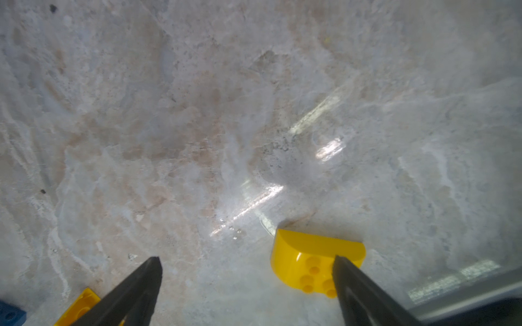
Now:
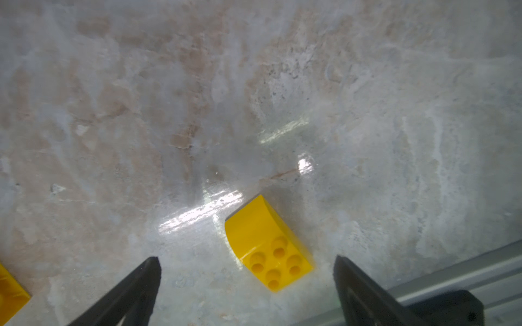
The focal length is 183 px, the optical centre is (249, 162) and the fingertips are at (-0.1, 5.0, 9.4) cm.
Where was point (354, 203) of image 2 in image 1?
[368, 235]
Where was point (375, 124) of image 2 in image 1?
[371, 169]
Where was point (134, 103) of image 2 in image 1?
[169, 194]
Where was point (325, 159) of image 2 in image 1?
[329, 204]
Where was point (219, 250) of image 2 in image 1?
[255, 284]
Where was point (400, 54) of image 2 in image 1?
[380, 109]
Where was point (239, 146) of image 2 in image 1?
[252, 208]
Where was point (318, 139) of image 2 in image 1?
[319, 191]
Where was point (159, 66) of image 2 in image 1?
[180, 167]
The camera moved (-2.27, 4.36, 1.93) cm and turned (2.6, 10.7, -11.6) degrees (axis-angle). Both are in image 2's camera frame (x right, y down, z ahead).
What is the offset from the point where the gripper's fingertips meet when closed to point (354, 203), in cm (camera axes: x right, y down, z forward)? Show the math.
In image 1: (368, 235)
Lens distortion: small
With the camera's turn undone = (368, 235) rotated by (-2.6, -10.7, 11.6) degrees = (310, 256)
Disparity in y = 256 - 203 = 53 px
Pixels from centre = 256 - 162 = 94 px
Depth = (focal length * move down - pixels from centre * move ahead) / disparity = (183 * 4.36 - 94 * 1.93) / 53 = (797.88 - 181.42) / 53 = 616.46 / 53 = 11.6 cm
Right of the camera ≈ 6.7 cm
Down from the camera ≈ 2.4 cm
Offset = (right, down, depth) - fingertips = (6.7, 2.4, 11.6) - (-0.1, 5.0, 9.4) = (6.8, -2.6, 2.2) cm
Between the fingers? no
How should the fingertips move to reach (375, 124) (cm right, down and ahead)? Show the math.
In image 1: (371, 169)
Lens distortion: small
With the camera's turn undone = (371, 169) rotated by (-2.6, -10.7, 11.6) degrees = (323, 195)
Disparity in y = 195 - 124 = 71 px
Pixels from centre = 195 - 162 = 33 px
Depth = (focal length * move down - pixels from centre * move ahead) / disparity = (183 * 4.36 - 33 * 1.93) / 71 = (797.88 - 63.69) / 71 = 734.19 / 71 = 10.3 cm
Right of the camera ≈ 7.2 cm
Down from the camera ≈ -2.0 cm
Offset = (right, down, depth) - fingertips = (7.2, -2.0, 10.3) - (-0.1, 5.0, 9.4) = (7.3, -7.0, 0.9) cm
Between the fingers? no
